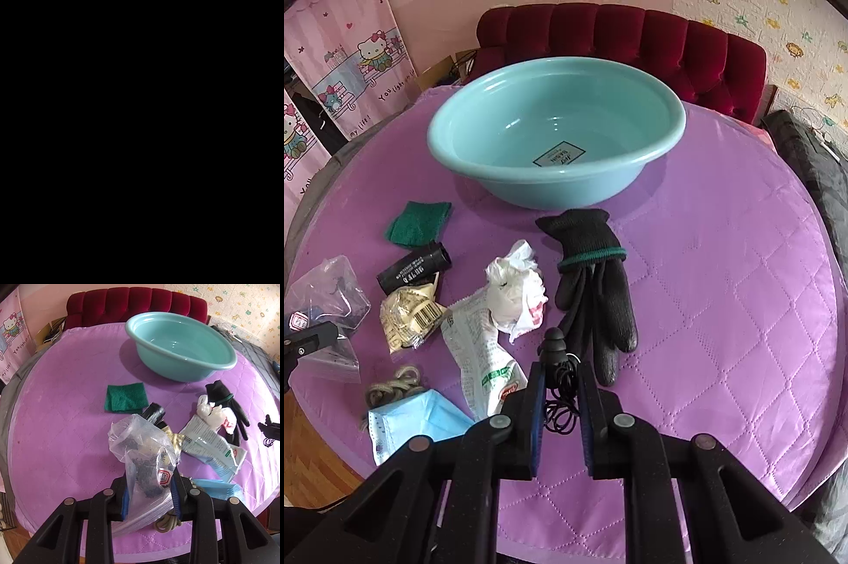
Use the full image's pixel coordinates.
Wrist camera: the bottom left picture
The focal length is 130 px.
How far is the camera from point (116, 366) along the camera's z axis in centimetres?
29.4

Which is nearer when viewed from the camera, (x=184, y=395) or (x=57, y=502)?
(x=57, y=502)

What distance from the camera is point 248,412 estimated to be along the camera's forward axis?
0.263 metres

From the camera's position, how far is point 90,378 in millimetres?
273

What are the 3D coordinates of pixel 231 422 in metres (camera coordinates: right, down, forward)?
(0.161, -0.006, 0.194)

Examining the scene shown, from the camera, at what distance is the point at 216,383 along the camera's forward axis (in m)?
0.232

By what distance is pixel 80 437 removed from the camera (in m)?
0.217

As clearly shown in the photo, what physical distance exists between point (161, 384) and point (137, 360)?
0.097 m

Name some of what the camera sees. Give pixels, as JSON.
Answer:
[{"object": "clear bag", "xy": [144, 454]}]

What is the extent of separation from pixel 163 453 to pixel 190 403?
0.638 feet

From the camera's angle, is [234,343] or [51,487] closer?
[51,487]

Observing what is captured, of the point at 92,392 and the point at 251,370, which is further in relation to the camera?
the point at 251,370

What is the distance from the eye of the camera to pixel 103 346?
33.0cm

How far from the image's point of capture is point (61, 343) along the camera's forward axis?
1.086ft

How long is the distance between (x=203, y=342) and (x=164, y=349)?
238 mm

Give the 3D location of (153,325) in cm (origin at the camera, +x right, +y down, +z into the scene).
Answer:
(3.4, -28.9, 30.8)

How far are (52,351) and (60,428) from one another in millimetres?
290

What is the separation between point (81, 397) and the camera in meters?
0.251
